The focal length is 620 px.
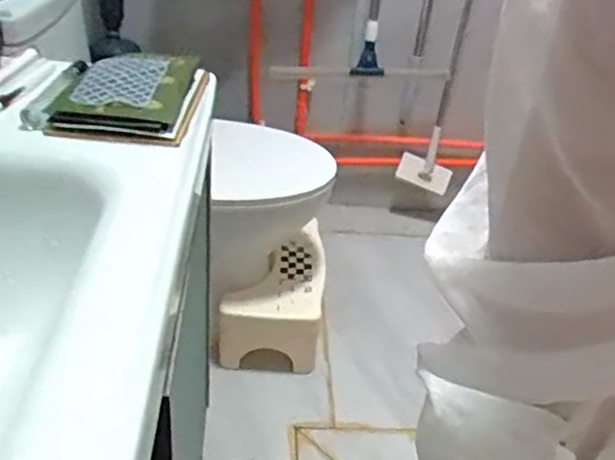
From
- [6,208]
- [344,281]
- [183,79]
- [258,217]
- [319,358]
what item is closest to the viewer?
[6,208]

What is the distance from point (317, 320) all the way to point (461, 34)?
3.004ft

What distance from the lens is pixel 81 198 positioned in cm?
49.1

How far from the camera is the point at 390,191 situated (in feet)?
6.39

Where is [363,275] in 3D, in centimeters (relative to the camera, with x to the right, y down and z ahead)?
(16.6, 13.3, 183.3)

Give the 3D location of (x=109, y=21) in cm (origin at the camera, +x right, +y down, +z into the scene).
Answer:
(-46.6, -49.3, 146.2)

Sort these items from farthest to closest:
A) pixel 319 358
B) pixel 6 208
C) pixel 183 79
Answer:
pixel 319 358 > pixel 183 79 > pixel 6 208

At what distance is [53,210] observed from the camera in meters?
0.49

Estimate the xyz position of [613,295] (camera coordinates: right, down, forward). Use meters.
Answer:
(0.129, 0.028, 0.261)

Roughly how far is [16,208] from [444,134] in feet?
4.93

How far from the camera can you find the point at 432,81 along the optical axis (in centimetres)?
176.3

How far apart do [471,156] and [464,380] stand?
1.68 meters

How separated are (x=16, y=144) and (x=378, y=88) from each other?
133.0cm

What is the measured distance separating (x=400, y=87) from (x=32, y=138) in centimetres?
137.1

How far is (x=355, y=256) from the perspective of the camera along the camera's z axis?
1.86 meters

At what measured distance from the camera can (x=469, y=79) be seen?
1.79 m

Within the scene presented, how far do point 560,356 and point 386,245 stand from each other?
64.52 inches

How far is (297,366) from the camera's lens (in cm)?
138.2

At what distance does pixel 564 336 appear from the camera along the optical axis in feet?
0.87

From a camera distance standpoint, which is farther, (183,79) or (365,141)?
(365,141)

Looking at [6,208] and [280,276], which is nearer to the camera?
[6,208]

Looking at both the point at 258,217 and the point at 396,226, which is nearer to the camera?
the point at 258,217

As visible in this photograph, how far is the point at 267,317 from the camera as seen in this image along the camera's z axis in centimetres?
131.0
